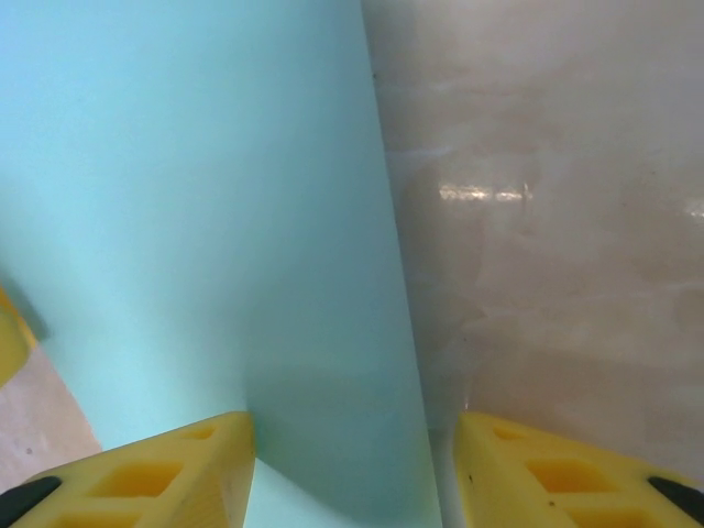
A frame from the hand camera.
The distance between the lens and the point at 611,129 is 7.7 cm.
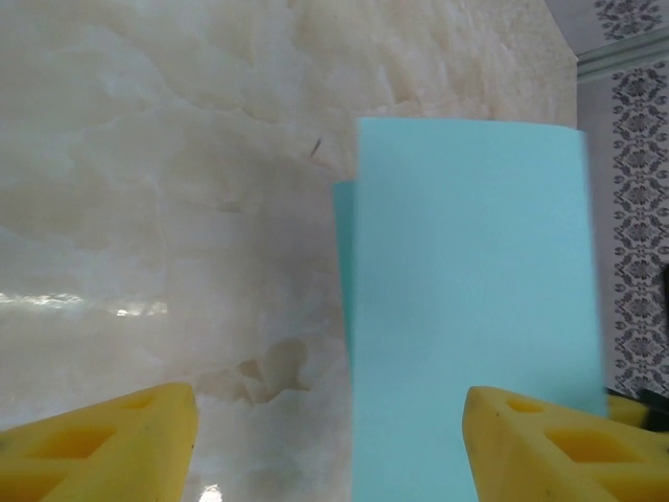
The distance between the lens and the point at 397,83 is 26.8 cm.
